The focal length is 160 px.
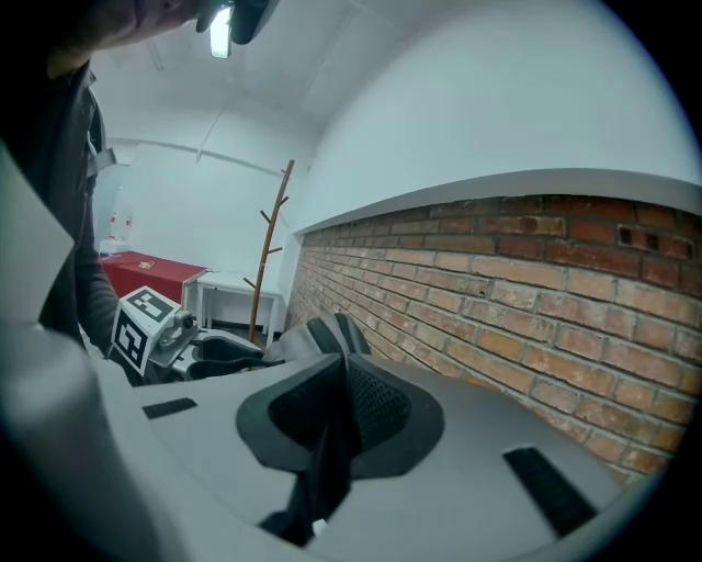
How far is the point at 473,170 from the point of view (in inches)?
11.38

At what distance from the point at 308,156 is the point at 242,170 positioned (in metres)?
0.88

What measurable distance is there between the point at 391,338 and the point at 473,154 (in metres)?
0.63

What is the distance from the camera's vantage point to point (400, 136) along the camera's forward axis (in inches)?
20.60

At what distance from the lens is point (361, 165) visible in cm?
75.7

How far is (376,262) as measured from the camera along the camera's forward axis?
29.58 inches

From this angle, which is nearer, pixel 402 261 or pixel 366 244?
pixel 402 261

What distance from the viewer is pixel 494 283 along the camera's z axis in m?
0.34

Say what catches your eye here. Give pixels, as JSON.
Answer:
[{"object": "dark strap", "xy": [321, 467]}]

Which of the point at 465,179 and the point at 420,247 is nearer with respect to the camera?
the point at 465,179

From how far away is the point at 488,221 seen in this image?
1.201 ft

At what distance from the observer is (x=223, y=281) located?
1.39 m

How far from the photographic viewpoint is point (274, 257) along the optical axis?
195.7cm

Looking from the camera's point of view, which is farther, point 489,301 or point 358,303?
point 358,303

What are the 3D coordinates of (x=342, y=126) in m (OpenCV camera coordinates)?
(-0.054, -1.375, 1.206)

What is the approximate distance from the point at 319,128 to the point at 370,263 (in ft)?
7.94

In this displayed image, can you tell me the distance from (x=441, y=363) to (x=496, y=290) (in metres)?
0.25

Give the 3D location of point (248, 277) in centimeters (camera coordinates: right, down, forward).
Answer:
(-123.2, -0.9, 186.7)
